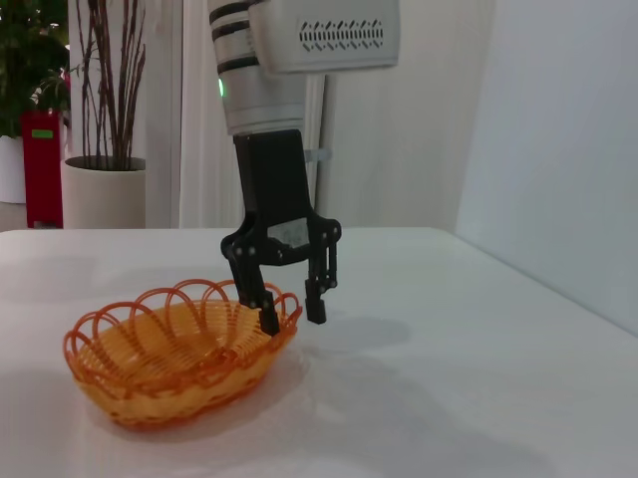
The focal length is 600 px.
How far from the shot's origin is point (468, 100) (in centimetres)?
105.9

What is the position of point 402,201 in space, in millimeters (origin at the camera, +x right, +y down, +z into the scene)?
(167, -84, 1313)

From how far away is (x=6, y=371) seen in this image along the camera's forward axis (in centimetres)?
41.0

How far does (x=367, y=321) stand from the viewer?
21.25 inches

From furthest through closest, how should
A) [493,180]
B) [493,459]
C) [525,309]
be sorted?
[493,180] > [525,309] > [493,459]

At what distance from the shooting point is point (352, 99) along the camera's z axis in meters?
1.593

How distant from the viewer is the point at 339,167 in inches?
66.59

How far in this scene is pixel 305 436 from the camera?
14.39 inches

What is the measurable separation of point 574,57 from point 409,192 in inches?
24.90

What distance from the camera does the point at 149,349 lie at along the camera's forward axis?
1.426ft

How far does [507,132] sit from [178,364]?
0.528 m

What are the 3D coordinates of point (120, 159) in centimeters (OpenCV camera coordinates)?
(-84.2, -33.0, 249.2)

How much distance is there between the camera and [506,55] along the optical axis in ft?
2.541

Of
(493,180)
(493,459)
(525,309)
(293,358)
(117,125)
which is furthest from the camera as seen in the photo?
(117,125)

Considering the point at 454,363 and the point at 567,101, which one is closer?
the point at 454,363

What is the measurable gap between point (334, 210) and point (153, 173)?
2.800 feet

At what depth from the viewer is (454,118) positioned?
110.2cm

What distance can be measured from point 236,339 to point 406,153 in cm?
90.9

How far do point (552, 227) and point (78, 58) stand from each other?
8.240 ft

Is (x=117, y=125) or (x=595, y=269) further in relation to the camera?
(x=117, y=125)

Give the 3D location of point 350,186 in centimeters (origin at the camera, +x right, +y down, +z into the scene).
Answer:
(6.7, -14.4, 161.6)

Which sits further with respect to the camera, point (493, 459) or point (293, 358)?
point (293, 358)

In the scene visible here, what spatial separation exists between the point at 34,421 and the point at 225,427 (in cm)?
11.2
